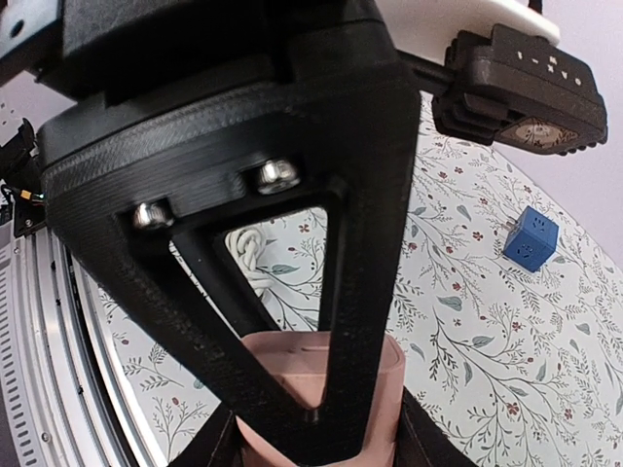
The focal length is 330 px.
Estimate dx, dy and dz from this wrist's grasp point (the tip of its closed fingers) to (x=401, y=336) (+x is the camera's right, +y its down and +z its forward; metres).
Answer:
(0.095, 0.061, 0.248)

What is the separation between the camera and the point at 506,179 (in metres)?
0.526

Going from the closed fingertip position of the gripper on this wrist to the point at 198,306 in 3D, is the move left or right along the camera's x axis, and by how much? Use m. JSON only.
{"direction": "left", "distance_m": 0.021}

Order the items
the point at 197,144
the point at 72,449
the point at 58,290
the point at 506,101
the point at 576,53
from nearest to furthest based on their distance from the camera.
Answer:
the point at 197,144, the point at 506,101, the point at 72,449, the point at 58,290, the point at 576,53

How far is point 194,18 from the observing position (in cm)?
3.4

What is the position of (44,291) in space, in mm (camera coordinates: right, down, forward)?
(-346, 77, 326)

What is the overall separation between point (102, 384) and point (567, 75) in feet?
1.359

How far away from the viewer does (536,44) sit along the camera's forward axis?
0.205ft

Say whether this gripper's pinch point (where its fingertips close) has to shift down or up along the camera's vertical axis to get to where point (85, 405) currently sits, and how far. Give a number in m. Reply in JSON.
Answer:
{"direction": "down", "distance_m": 0.129}

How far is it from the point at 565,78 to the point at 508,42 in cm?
1.9

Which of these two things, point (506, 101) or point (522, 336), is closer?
point (506, 101)

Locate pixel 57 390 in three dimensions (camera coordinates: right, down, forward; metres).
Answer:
(-0.277, 0.173, 0.258)

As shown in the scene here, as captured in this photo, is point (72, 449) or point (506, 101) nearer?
point (506, 101)

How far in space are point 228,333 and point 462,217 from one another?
1.532ft

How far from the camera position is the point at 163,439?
0.252 m

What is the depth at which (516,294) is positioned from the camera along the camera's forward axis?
381mm

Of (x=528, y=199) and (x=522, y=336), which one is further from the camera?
(x=528, y=199)

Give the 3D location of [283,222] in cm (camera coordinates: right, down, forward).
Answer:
(-3.7, -1.2, 42.6)

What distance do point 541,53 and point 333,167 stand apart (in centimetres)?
6.9

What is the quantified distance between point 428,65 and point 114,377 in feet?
1.220

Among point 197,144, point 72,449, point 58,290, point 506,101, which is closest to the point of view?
point 197,144

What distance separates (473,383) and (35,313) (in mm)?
525

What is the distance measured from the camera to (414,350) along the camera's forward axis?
33.0 cm

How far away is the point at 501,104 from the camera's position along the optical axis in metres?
0.070

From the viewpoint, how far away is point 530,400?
0.292m

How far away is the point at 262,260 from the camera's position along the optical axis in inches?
15.27

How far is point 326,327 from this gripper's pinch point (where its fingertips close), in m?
0.025
